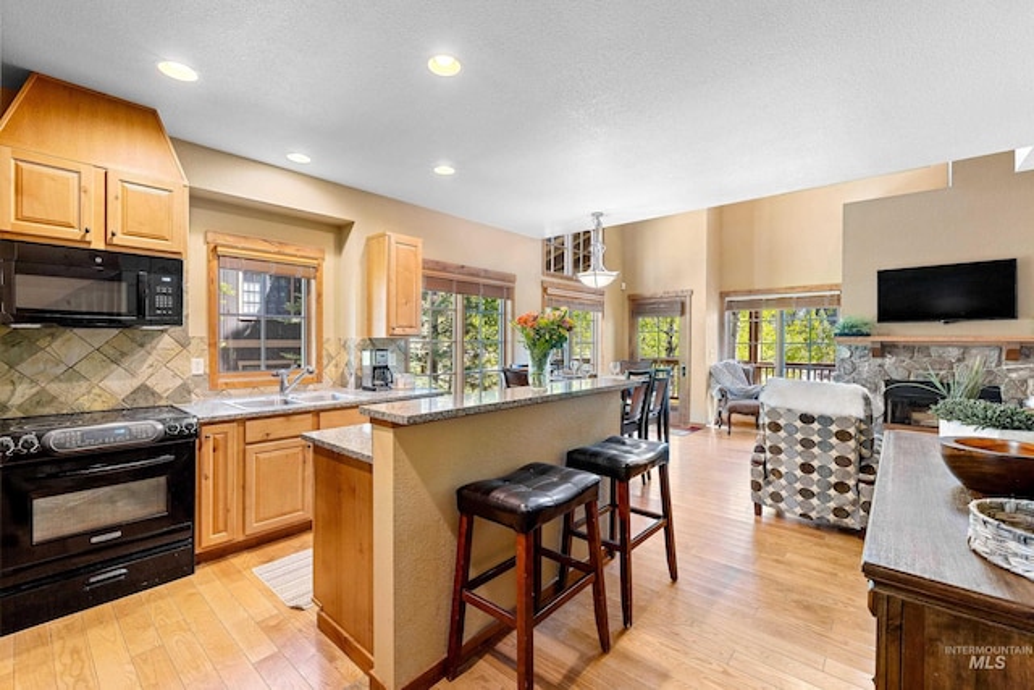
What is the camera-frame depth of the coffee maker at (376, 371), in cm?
414.5
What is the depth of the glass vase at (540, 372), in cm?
262.3
